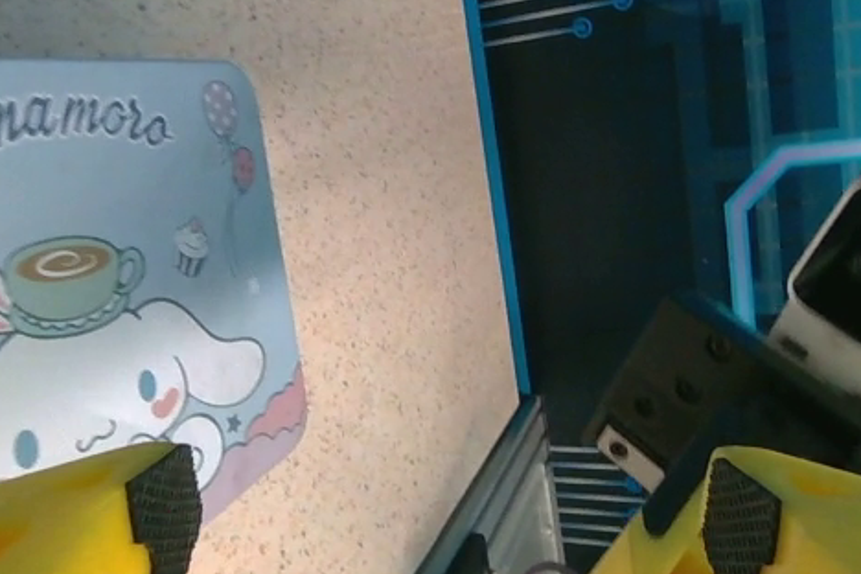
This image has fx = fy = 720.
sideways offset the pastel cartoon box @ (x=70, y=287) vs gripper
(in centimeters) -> For the pastel cartoon box @ (x=70, y=287): 8.7 cm left.
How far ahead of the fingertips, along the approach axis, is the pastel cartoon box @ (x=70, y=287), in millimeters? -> 70 mm along the approach axis.
